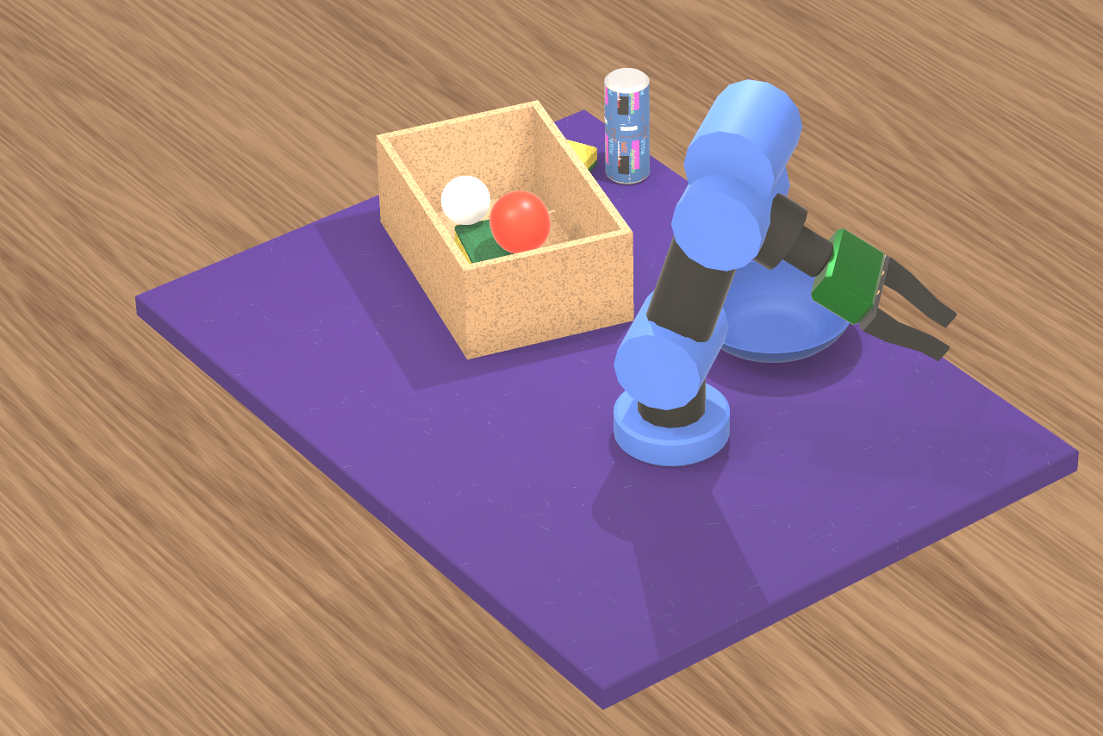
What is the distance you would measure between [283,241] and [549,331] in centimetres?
37.3

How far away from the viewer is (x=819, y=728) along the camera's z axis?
210.85 inches

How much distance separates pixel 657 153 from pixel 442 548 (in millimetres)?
2294

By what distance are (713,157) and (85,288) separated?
225.0 centimetres

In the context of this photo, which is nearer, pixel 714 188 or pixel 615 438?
pixel 714 188

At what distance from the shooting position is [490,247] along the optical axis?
4.661 meters

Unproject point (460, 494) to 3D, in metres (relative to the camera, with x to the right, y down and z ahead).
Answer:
(-0.097, 0.135, 4.356)

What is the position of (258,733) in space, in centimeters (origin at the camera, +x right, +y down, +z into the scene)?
(-38.5, 48.1, 536.9)

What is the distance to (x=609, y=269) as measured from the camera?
455.9 cm

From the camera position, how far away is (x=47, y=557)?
5682 mm

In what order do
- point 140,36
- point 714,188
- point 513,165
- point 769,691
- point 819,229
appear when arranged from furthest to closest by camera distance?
point 140,36 → point 819,229 → point 769,691 → point 513,165 → point 714,188

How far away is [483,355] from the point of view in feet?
14.965

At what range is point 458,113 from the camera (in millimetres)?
6604

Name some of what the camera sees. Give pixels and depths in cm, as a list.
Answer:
- ball (465, 200): 466.7 cm

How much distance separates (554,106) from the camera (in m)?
6.615

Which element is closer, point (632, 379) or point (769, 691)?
point (632, 379)

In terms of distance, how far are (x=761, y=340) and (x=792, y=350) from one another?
3.9cm

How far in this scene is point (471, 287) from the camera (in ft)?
14.773
